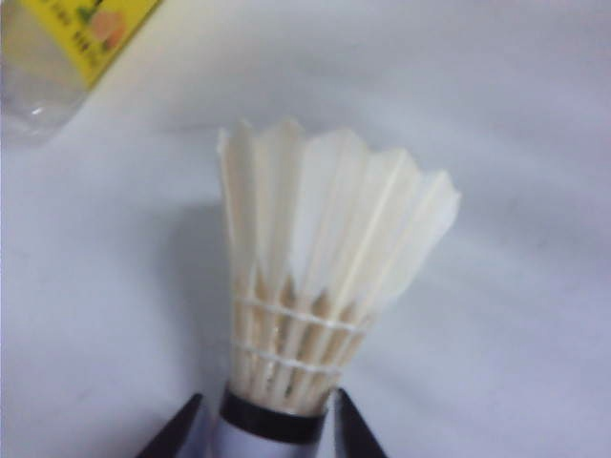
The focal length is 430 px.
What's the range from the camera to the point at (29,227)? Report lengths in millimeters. Approx. 155 millimeters
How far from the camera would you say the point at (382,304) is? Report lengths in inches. Approx. 4.0 inches
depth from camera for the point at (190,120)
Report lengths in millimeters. Approx. 167 millimeters
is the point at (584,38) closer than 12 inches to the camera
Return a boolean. True
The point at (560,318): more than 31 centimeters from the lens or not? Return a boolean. False
